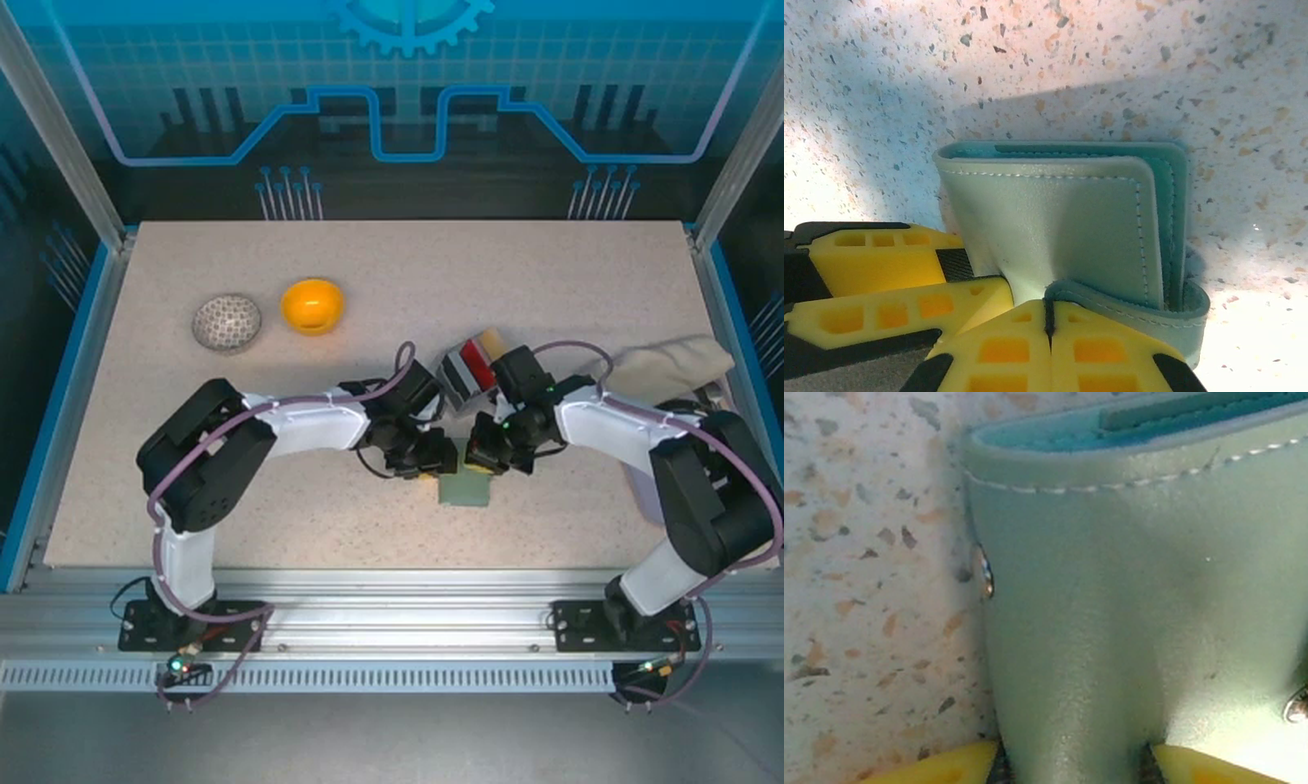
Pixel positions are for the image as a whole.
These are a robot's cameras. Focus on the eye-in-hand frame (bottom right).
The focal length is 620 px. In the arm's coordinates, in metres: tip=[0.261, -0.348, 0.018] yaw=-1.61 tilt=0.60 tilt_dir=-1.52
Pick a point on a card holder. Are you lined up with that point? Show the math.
Card holder: pixel (1195, 566)
Where the gripper would land if lowered vertically: (1075, 775)
Offset right in the image ≈ 0.011 m
Offset up in the image ≈ 0.037 m
Image right, in the arm's axes = (cos(yaw), sin(yaw)) = (cos(-1.61), sin(-1.61)) = (-0.039, -0.999)
Image up, in the arm's axes = (-sin(yaw), cos(yaw)) = (0.999, -0.039)
Move = offset right × image right + offset up × image up = 0.011 × (-0.039, -0.999) + 0.037 × (0.999, -0.039) = (0.037, -0.012) m
New position = tip + move = (0.261, -0.348) + (0.037, -0.012) = (0.298, -0.360) m
Length of the move = √(0.037² + (-0.012)²) = 0.039 m
Lined up (within 0.02 m)? 0.039 ≥ 0.02, so no
